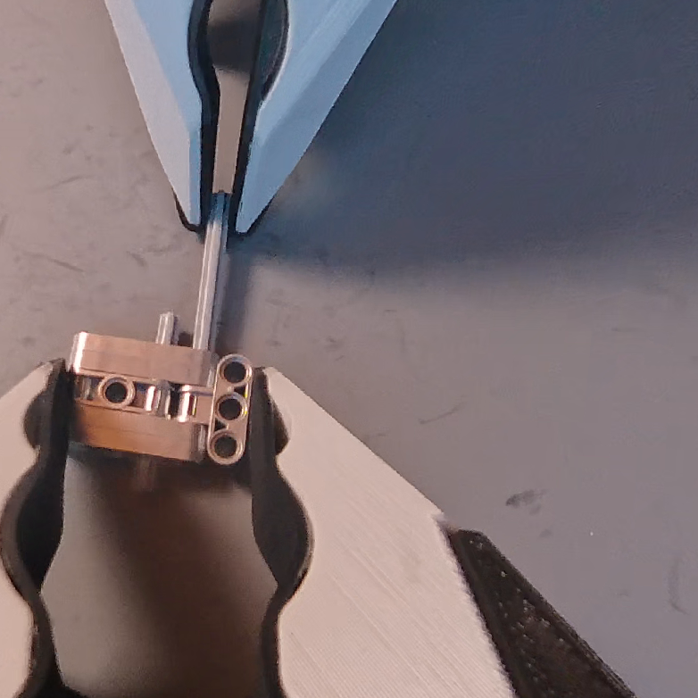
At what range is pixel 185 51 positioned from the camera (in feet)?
0.459

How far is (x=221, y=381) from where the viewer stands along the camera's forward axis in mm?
147

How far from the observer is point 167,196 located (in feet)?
0.555

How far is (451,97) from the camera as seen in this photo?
196 mm

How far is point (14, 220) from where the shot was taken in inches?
6.23

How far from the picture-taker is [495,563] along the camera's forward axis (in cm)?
9.4
